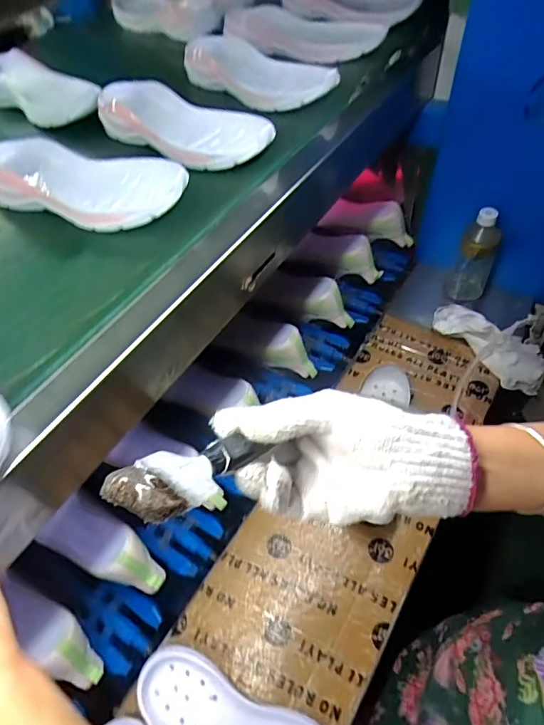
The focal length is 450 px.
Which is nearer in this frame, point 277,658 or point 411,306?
point 277,658

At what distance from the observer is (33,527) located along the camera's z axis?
0.668 metres

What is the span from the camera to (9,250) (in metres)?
0.468

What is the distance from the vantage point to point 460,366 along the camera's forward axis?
76.8cm

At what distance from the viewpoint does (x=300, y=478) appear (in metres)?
0.301

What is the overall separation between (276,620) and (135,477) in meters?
0.443

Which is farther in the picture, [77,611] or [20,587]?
[77,611]

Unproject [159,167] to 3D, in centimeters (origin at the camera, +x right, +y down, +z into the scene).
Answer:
(-11.9, -20.6, 47.6)

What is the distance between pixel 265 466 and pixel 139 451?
45.3cm

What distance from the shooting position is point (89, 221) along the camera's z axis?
0.466 metres

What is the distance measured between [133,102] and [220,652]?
0.696 meters

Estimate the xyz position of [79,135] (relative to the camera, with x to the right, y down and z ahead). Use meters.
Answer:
(-0.261, -0.307, 0.611)

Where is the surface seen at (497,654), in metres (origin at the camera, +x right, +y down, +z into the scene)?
(0.191, 0.248, 0.383)

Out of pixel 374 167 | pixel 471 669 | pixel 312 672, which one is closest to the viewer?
pixel 471 669

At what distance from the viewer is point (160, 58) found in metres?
0.783

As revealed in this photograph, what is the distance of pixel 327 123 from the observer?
0.564m

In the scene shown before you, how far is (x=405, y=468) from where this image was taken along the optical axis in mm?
274

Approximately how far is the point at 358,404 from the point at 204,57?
21.14 inches

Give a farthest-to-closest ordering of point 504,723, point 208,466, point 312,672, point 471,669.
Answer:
point 312,672 > point 471,669 > point 504,723 > point 208,466

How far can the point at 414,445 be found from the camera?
0.913 ft

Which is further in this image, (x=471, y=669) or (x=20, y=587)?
(x=20, y=587)

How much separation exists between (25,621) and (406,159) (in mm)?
900

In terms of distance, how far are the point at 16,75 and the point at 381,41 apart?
1.678ft
